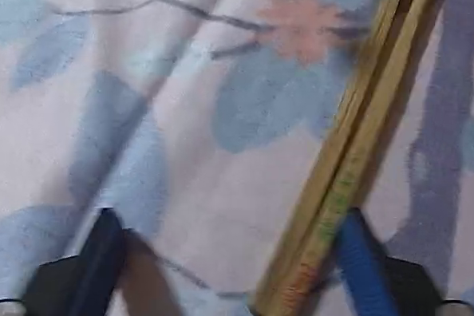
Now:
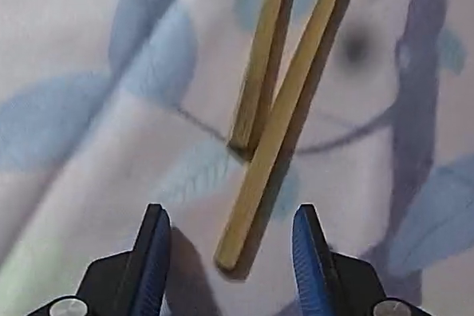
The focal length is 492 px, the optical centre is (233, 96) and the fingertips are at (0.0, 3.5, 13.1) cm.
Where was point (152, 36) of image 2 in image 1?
[120, 160]
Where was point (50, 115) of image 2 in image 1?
[14, 256]
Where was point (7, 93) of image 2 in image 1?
out of view
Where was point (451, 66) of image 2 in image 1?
out of view
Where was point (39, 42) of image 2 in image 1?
[1, 173]
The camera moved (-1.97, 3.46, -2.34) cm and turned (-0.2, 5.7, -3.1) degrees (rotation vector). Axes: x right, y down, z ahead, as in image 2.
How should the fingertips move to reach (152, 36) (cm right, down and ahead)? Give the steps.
Match in image 1: (120, 160)
Lens distortion: small
Corrected for the turn = (120, 160) rotated by (0.2, -5.7, 3.1) degrees = (64, 152)
Parallax in y = 152 - 36 = 116 px
Pixels from centre = 152 - 96 = 56 px
Depth = (focal length * move down - pixels from centre * move ahead) / parallax = (492 * 3.46 - 56 * (-2.34)) / 116 = (1702.32 - (-131.04)) / 116 = 1833.36 / 116 = 15.8 cm
Right of the camera = (x - centre x) * depth / focal length = (152 - 233) * 15.8 / 492 = -2.6 cm
Down from the camera = (y - centre y) * depth / focal length = (36 - 96) * 15.8 / 492 = -1.9 cm
From the fingertips = (right, down, depth) - fingertips = (-2.6, -1.9, 15.8) - (0.0, 3.5, 13.1) = (-2.6, -5.4, 2.7) cm
Between the fingers? no
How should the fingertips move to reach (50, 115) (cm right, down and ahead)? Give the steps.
Match in image 1: (14, 256)
Lens distortion: too large to triangulate
Depth by eye ≈ 13.8 cm
Right of the camera ≈ -5.4 cm
Down from the camera ≈ 0.6 cm
From the fingertips = (right, down, depth) - fingertips = (-5.4, 0.6, 13.8) - (0.0, 3.5, 13.1) = (-5.4, -2.9, 0.7) cm
Between the fingers? no
